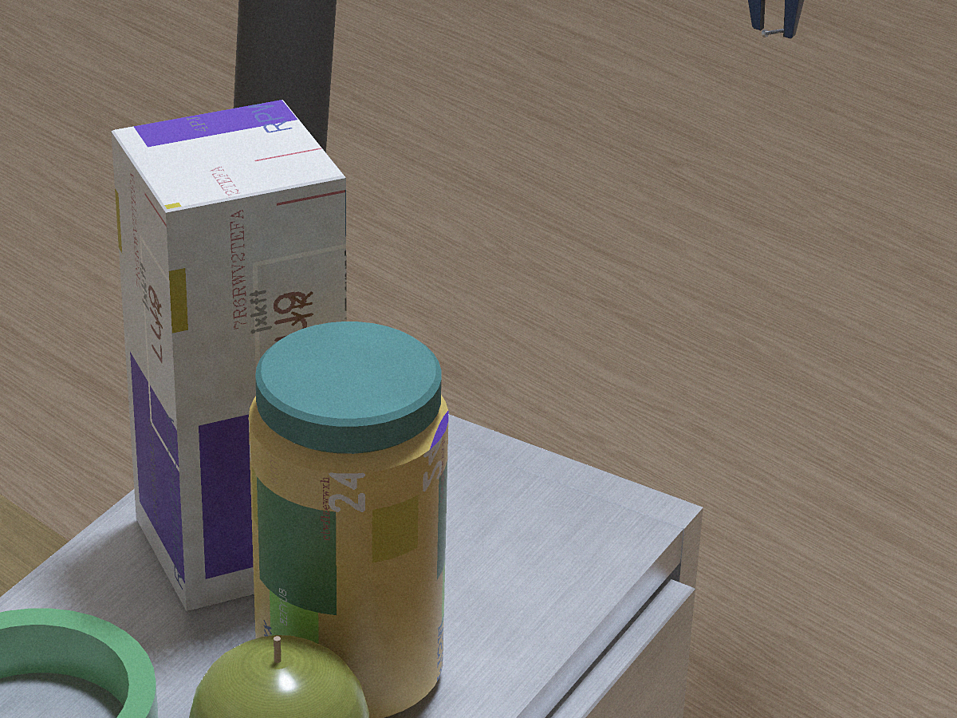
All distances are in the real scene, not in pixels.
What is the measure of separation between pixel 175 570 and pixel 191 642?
0.034 meters

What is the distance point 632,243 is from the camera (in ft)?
13.407

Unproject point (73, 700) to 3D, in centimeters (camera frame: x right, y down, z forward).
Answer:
(-15.4, 13.0, 93.0)

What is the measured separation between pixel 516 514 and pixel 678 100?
11.643ft

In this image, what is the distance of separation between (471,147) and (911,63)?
3.034ft

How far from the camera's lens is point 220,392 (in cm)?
92.5

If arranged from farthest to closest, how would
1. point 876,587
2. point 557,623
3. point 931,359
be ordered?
point 931,359 → point 876,587 → point 557,623

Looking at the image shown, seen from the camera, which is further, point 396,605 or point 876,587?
point 876,587

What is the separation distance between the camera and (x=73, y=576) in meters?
0.993

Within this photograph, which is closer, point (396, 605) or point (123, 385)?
point (396, 605)

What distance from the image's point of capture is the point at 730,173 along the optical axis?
429.7 cm

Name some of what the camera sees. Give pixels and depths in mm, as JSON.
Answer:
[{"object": "box", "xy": [210, 313], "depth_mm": 904}]

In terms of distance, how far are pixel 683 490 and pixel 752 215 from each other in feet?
2.676

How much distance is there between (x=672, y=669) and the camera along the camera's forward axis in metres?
1.037

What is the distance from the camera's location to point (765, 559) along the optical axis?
3.380 metres

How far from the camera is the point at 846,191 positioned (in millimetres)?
4253

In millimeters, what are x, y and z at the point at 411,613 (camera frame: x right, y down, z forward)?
(-25, 93, 898)

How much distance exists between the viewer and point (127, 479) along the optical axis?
11.471ft
